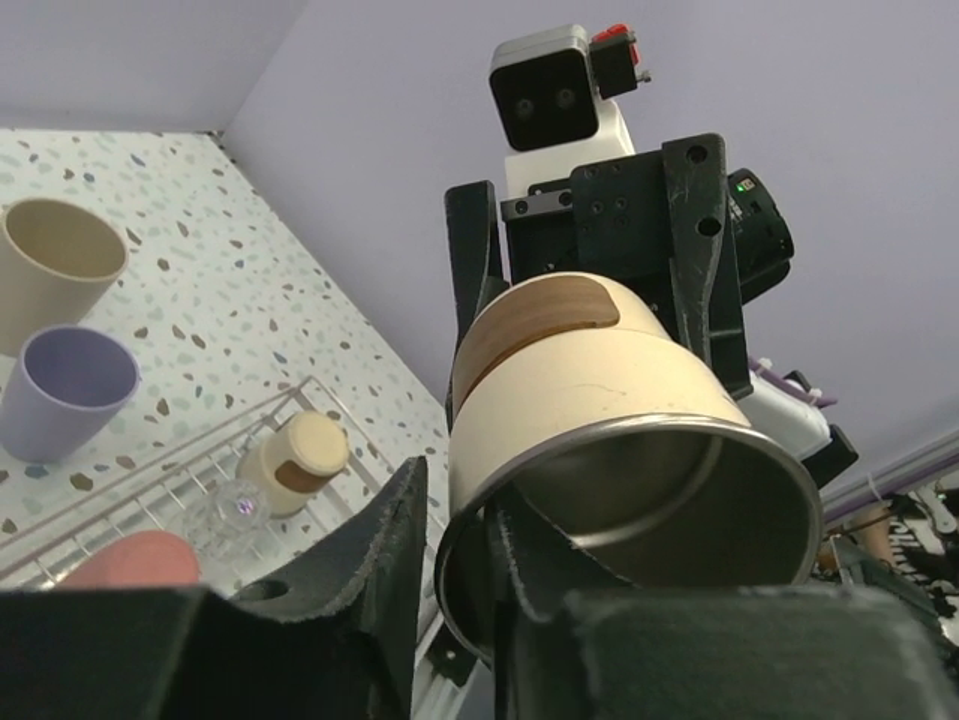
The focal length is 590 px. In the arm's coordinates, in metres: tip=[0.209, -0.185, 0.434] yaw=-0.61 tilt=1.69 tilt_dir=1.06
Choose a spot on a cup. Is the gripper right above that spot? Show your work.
Cup: pixel (577, 390)
Where the gripper would land: below the image
Offset right in the image ~ -0.007 m
Offset up in the image ~ -0.016 m (as if seen from straight overhead; perspective puts the point's pixel above the landing spot)
Image right, in the arm's axes = (cos(yaw), sin(yaw)) = (cos(-0.61), sin(-0.61)) = (0.820, -0.573)
Image up, in the arm's axes = (-sin(yaw), cos(yaw)) = (0.573, 0.820)
Move = offset right * image right + offset up * image up = -0.007 * (0.820, -0.573) + (-0.016) * (0.573, 0.820) = (-0.015, -0.009) m
Goal = tip + move = (0.209, -0.185) + (-0.015, -0.009) = (0.194, -0.194) m
Length of the move = sqrt((-0.015)**2 + (-0.009)**2) = 0.017 m
Lined up (within 0.02 m)? 0.017 < 0.02, so yes
